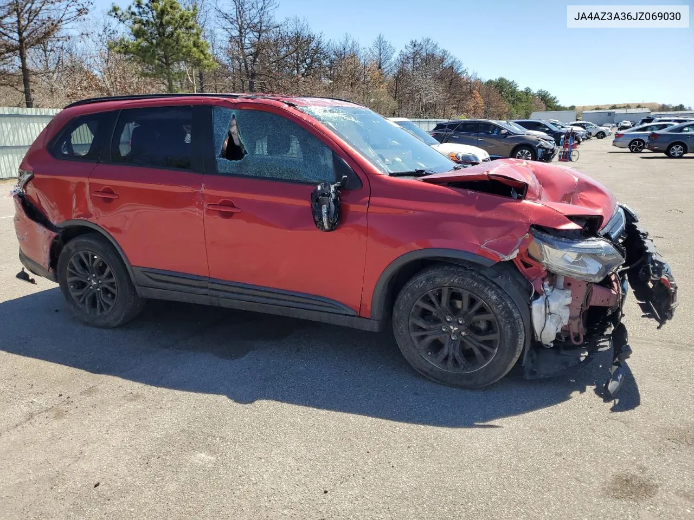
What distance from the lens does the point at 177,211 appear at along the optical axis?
13.5 feet

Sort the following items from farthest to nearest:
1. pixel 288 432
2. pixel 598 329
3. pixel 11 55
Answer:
pixel 11 55
pixel 598 329
pixel 288 432

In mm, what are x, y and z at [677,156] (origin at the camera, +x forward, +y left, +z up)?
(25344, -15660, 4894)

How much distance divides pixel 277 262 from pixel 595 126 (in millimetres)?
61632

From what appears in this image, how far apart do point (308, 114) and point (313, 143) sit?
285mm

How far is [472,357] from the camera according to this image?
362cm

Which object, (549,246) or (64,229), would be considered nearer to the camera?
(549,246)

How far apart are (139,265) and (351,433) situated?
2.37m

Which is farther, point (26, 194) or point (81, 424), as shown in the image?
point (26, 194)

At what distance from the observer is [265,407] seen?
11.1 ft

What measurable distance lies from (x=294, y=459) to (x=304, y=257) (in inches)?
55.3

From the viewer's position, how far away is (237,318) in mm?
4906

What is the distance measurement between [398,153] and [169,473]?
2.75 m

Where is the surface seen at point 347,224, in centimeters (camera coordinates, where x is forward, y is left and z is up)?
(359, -1, 24)

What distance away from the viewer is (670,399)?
133 inches

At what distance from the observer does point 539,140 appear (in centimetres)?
2059

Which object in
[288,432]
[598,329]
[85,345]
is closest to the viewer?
[288,432]

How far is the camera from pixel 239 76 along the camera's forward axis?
28172mm

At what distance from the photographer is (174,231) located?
4172 mm

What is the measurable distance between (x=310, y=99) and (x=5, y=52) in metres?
20.9

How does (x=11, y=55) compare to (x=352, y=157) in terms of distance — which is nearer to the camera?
(x=352, y=157)

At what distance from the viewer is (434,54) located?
165 feet

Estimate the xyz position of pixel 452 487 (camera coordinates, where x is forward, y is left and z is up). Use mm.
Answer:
(2631, -519, -1119)
